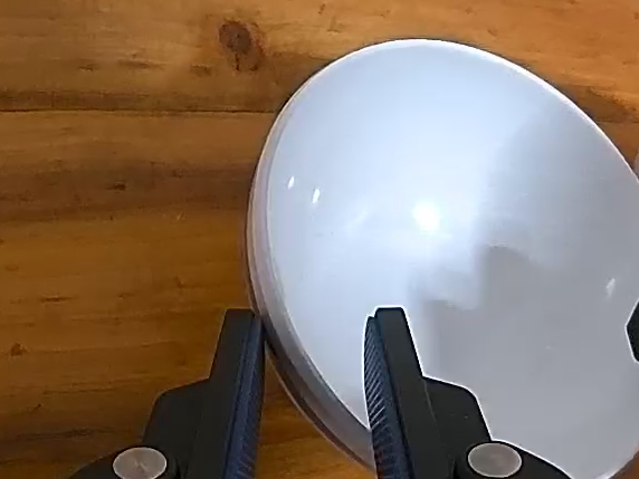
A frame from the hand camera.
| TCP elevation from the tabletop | 5.8 centimetres |
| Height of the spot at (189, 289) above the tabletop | 0.0 centimetres |
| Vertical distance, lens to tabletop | 17.8 centimetres |
